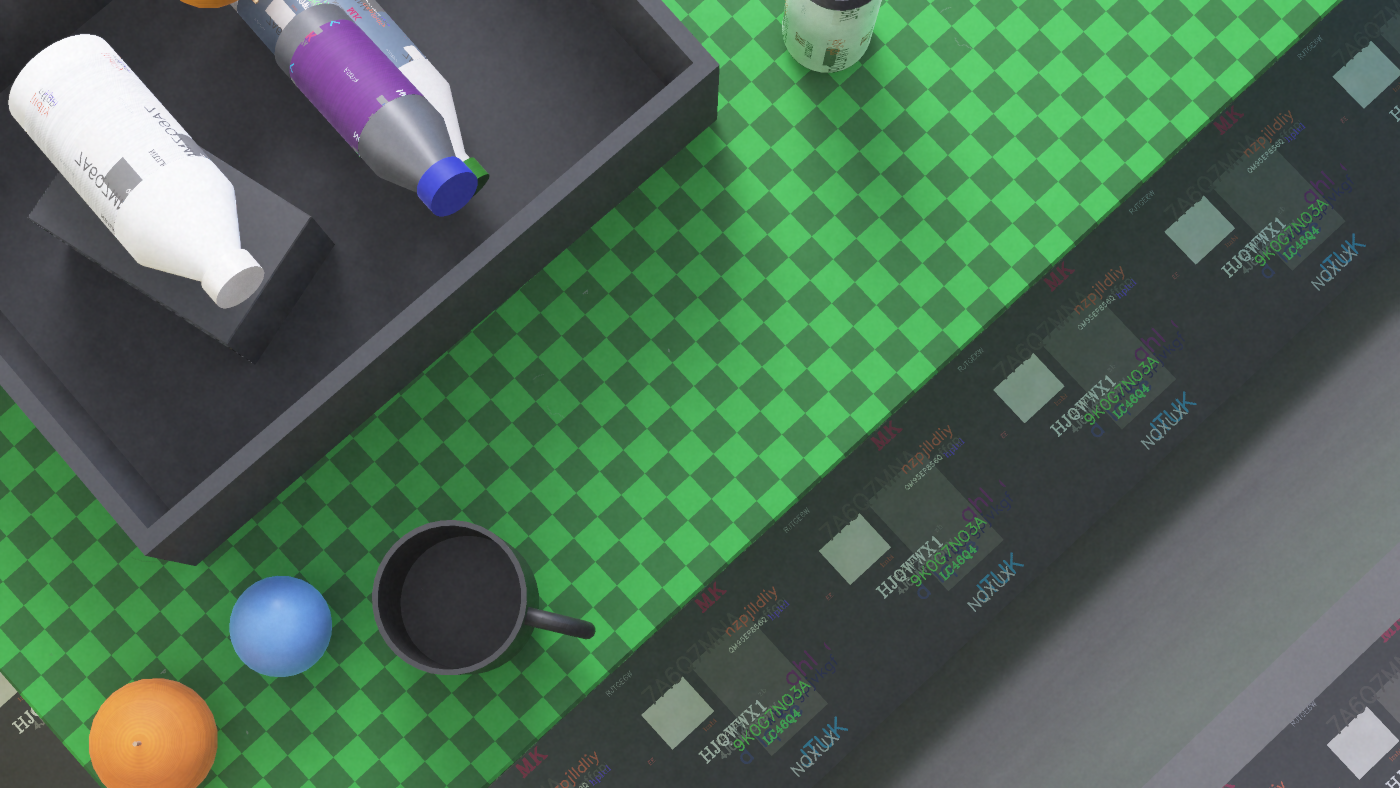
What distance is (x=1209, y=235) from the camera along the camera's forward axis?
1.945 meters

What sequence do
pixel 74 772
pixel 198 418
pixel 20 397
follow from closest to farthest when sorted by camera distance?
pixel 20 397 < pixel 198 418 < pixel 74 772

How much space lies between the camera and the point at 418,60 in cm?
126.3

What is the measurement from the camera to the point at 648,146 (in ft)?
4.053

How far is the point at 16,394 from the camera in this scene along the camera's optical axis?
1172mm

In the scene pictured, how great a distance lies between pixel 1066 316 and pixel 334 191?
0.828m

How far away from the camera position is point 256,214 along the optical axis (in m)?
1.220

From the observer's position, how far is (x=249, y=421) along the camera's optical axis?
1.288m

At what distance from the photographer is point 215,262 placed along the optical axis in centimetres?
114.2

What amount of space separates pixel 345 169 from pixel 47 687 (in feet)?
1.129

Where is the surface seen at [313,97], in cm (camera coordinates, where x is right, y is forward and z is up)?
(-20.9, 120.2, 16.0)

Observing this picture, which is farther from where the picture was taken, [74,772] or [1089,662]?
[74,772]

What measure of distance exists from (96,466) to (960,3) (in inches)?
22.28

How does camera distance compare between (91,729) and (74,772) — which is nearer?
(91,729)

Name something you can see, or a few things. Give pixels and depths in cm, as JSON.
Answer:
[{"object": "mug", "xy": [460, 600], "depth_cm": 127.5}]

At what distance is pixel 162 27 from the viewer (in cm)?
131.6

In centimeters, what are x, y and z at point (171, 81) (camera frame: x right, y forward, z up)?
(-31.2, 131.2, 18.5)

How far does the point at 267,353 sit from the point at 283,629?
0.560 ft
